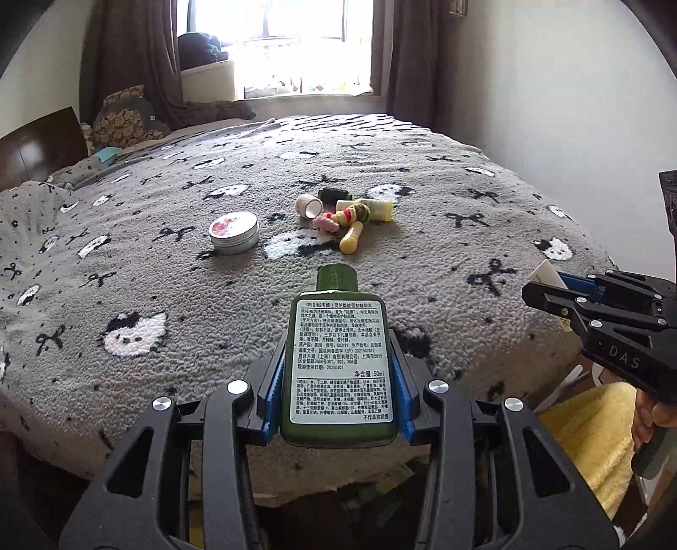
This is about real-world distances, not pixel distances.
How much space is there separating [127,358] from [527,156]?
1.746 metres

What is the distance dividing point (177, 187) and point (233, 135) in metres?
0.503

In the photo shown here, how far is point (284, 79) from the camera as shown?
1.756 metres

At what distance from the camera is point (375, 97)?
1.532 metres

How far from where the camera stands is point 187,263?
0.300m

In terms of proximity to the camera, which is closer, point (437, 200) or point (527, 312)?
point (527, 312)

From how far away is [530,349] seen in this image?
217 mm

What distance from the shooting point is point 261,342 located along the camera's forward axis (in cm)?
21.7

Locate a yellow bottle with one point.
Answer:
(377, 208)

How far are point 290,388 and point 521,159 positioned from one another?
1676 mm

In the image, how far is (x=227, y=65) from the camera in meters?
1.176

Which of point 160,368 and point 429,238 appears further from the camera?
point 429,238

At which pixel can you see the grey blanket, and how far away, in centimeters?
(127, 262), 30.4 centimeters

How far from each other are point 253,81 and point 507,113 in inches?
68.50

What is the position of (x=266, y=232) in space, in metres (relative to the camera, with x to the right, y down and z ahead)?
(-0.102, -0.055, 0.351)

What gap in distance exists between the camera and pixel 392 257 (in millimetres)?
313

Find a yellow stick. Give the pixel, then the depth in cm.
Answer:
[351, 238], 31.8 cm

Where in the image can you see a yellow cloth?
(593,432)

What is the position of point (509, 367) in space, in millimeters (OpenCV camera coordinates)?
(174, 98, 212)

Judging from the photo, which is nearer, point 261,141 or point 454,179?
point 454,179

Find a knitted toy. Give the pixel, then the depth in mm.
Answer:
(343, 218), 344 mm

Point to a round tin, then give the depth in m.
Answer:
(234, 229), 0.309 m

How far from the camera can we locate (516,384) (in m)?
0.217
